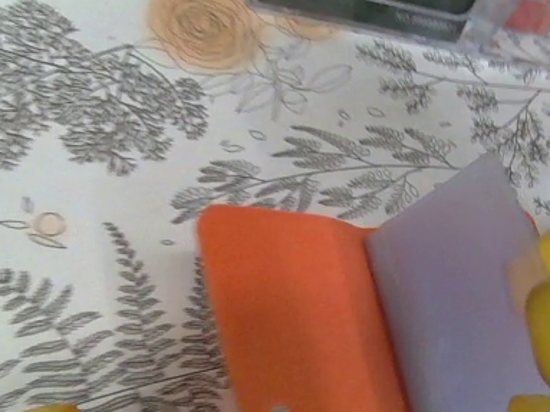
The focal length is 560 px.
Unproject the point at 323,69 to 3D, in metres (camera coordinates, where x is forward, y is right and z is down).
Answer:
(0.209, 0.018, -0.051)

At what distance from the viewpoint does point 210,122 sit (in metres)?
0.188

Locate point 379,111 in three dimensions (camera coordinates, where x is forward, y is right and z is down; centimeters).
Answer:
(20.9, 3.9, -3.5)

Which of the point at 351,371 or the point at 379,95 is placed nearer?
the point at 351,371

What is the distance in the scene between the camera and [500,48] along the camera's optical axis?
0.786 ft

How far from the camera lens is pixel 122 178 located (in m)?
0.172

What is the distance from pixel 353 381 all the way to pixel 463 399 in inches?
1.15

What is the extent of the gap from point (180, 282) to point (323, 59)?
10.1cm

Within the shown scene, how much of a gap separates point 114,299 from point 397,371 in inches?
3.33

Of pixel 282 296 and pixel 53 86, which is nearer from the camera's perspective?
pixel 282 296

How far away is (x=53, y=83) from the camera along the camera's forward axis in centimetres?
17.8

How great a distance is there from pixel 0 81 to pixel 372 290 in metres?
0.131

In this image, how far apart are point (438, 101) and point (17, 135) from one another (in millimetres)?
151

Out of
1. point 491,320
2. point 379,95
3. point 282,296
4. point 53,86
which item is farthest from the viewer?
point 379,95

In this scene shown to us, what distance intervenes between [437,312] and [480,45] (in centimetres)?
13.2

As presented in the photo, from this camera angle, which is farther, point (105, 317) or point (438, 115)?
point (438, 115)

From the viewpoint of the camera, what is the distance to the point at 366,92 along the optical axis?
8.31 inches

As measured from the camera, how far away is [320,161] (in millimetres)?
194

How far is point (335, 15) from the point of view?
0.708 feet

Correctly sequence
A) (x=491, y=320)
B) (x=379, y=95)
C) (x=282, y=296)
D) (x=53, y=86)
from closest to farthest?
(x=491, y=320) → (x=282, y=296) → (x=53, y=86) → (x=379, y=95)

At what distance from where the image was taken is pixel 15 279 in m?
0.153

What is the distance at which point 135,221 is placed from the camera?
16.8 centimetres

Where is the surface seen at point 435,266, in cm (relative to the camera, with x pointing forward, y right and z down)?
(14.9, 4.3, 1.6)
